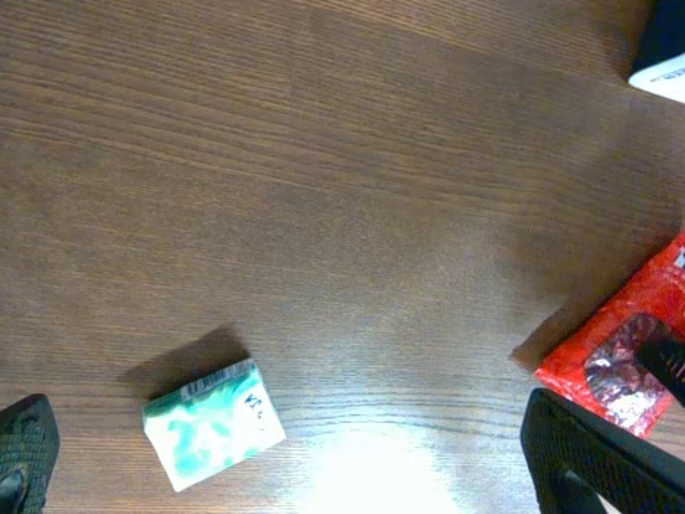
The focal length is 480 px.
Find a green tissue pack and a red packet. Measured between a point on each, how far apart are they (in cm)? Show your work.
Green tissue pack: pixel (211, 425), depth: about 28.3 cm
Red packet: pixel (668, 307), depth: about 34.9 cm
Gap across the image: about 33.2 cm
Depth gap = 34.9 - 28.3 = 6.6 cm
Distance = sqrt(gap across the image^2 + depth gap^2) = sqrt(33.2^2 + 6.6^2) = 33.8 cm
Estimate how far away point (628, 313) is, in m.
0.349
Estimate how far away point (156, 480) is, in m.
0.313
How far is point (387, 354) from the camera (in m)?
0.334
